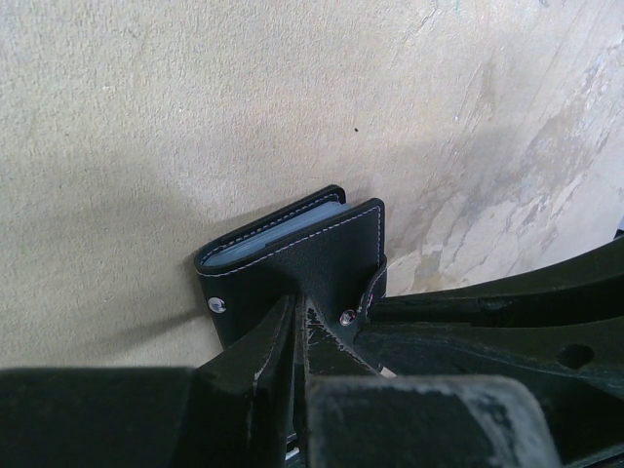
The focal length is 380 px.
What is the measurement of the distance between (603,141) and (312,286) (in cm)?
33.4

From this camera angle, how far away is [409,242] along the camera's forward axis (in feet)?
0.700

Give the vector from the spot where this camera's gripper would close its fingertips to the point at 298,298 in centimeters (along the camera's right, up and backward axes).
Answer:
(0.2, 0.3, 1.3)

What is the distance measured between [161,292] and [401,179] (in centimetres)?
12.1

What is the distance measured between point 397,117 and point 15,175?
0.460 feet

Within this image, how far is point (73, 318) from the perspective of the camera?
118 mm

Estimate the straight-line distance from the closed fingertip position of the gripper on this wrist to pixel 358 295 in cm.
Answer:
3.6

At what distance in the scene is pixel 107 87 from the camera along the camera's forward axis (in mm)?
100

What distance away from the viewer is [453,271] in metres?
0.258

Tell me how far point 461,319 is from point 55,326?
0.469 ft

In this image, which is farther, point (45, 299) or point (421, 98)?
point (421, 98)

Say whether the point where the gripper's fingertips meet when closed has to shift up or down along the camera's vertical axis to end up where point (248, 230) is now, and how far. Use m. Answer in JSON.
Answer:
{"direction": "up", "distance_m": 0.027}

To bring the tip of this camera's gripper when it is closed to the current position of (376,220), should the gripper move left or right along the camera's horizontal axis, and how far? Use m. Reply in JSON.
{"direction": "right", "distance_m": 0.034}

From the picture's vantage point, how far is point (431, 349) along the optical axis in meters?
0.139

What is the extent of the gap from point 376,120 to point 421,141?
0.035 metres

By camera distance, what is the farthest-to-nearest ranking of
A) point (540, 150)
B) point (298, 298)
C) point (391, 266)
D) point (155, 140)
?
point (540, 150)
point (391, 266)
point (298, 298)
point (155, 140)

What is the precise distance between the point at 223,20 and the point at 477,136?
15.6cm

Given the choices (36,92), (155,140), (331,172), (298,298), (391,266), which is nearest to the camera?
(36,92)

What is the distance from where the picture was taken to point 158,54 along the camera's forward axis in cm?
10.4

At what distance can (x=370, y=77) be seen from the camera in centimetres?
15.2

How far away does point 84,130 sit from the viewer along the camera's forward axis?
101 mm

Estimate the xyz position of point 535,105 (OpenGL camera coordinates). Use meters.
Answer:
(0.140, 0.084, -0.240)

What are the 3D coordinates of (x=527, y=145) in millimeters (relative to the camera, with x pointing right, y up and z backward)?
(143, 62, -255)

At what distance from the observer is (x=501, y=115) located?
220 mm

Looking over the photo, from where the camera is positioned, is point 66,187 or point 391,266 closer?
point 66,187

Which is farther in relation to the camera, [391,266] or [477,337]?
[391,266]

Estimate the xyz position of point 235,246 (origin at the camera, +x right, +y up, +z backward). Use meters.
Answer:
(-0.030, -0.003, -0.139)
